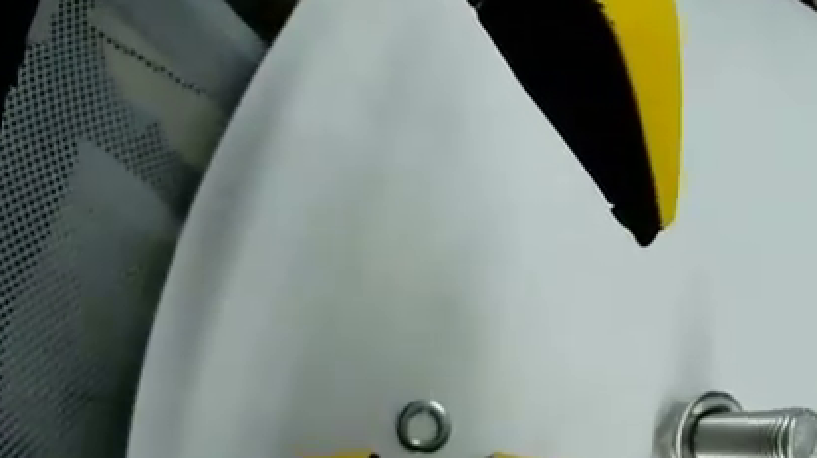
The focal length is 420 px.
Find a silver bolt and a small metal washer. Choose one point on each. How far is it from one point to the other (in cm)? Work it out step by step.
Silver bolt: at (712, 439), depth ≈ 10.8 cm
Small metal washer: at (423, 409), depth ≈ 14.5 cm
Offset across the image ≈ 9.7 cm
Depth offset = 14.5 - 10.8 = 3.7 cm
Distance = √(offset across the image² + depth offset²) = √(9.7² + 3.7²) = 10.4 cm
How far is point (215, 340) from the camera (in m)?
0.156
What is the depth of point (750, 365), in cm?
14.1
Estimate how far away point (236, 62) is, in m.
0.201
